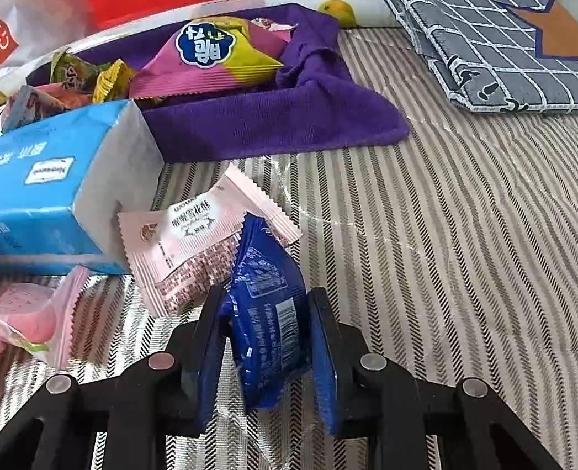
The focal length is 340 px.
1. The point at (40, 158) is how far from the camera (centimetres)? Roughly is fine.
13 cm
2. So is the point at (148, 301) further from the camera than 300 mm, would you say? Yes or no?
no
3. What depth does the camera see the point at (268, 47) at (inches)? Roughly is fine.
9 in
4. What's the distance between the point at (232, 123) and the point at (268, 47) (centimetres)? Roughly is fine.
9 cm
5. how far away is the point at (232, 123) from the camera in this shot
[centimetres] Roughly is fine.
19 cm
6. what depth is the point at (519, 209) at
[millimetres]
159 mm
